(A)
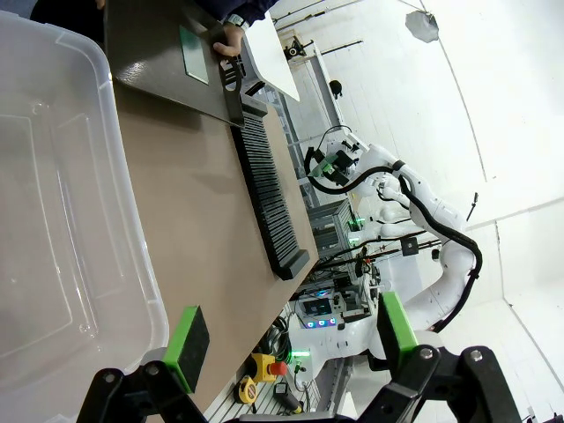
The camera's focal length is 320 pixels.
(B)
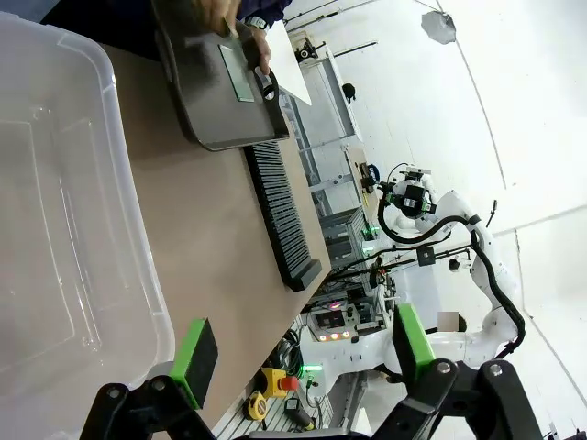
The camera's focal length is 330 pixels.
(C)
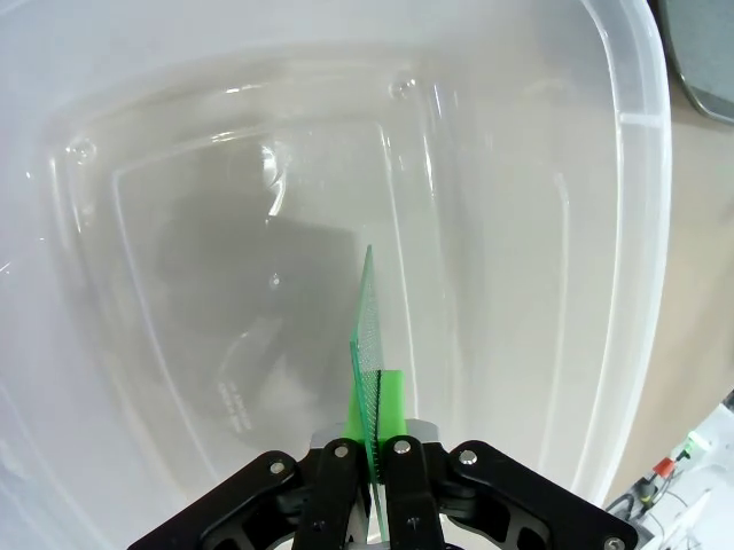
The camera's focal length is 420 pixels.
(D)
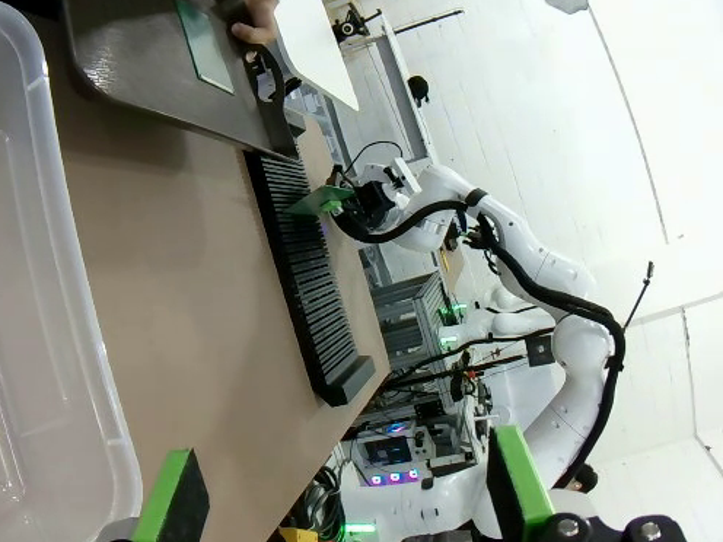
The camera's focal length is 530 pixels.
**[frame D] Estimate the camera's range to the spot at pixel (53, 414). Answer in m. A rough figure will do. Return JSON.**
{"value_m": 0.3}

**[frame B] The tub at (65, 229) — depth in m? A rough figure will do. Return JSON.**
{"value_m": 0.3}

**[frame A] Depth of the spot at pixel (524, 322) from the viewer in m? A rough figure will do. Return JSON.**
{"value_m": 3.2}

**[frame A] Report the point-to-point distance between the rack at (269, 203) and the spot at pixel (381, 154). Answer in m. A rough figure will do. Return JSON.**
{"value_m": 0.4}

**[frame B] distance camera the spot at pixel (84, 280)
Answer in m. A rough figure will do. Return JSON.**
{"value_m": 0.3}

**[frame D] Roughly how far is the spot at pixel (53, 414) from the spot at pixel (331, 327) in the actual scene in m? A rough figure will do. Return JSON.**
{"value_m": 0.6}

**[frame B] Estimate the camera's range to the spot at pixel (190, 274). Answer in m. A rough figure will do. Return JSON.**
{"value_m": 0.5}

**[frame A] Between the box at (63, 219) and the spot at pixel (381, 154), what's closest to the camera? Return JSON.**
{"value": "box at (63, 219)"}

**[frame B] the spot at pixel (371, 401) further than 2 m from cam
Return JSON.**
{"value": true}

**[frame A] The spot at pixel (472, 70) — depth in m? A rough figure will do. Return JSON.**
{"value_m": 3.5}

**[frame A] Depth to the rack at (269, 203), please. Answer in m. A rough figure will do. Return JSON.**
{"value_m": 0.8}

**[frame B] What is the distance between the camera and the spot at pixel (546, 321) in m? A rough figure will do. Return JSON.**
{"value_m": 3.4}

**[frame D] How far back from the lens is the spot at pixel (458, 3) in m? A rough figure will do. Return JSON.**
{"value_m": 4.0}

